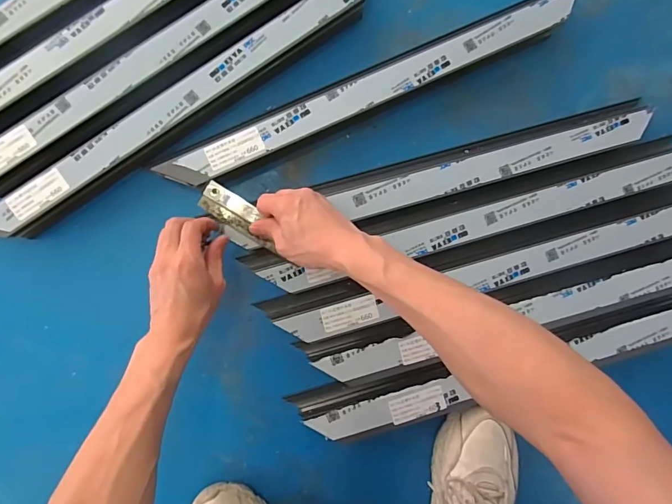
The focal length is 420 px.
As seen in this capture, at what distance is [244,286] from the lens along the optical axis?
1.845 feet

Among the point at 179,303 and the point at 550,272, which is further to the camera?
the point at 550,272

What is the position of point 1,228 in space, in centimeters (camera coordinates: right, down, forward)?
(-39.7, -2.8, 50.1)

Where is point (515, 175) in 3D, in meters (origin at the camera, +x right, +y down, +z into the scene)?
(0.233, -0.100, 0.545)

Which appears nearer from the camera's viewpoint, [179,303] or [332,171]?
[179,303]

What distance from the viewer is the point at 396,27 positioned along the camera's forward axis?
0.592 meters

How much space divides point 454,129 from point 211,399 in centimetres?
49.6

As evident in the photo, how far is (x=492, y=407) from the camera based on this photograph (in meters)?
0.335

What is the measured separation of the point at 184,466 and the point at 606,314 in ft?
1.964

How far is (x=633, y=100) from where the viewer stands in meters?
0.607

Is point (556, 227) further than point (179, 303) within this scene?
Yes

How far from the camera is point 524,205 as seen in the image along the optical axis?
547mm

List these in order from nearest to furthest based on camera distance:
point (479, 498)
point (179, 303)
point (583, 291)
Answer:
point (179, 303) → point (479, 498) → point (583, 291)

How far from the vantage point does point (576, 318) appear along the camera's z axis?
1.808ft

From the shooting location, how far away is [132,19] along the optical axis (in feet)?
1.691

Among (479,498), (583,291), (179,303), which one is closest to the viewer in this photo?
(179,303)

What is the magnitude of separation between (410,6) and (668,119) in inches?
17.09

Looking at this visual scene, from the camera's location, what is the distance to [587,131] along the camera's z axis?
556 mm

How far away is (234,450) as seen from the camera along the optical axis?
55.9 centimetres

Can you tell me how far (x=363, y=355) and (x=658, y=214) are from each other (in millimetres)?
435

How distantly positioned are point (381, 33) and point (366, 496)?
0.647m

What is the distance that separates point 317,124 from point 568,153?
1.069 feet

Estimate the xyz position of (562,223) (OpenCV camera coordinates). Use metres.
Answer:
(0.301, -0.038, 0.560)
